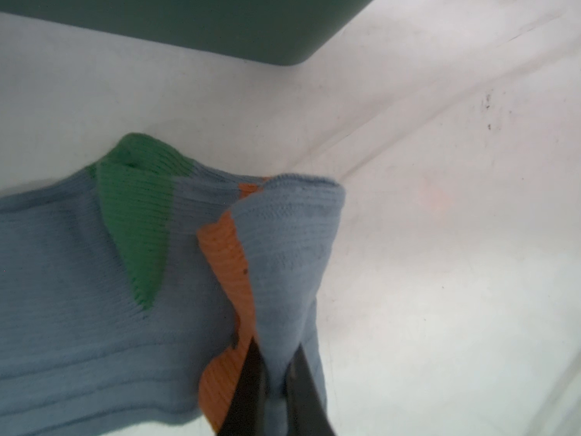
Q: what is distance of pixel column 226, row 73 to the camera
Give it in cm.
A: 11.3 centimeters.
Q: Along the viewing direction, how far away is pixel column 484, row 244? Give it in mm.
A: 187 millimeters.
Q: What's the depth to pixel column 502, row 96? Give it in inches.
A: 7.4 inches.
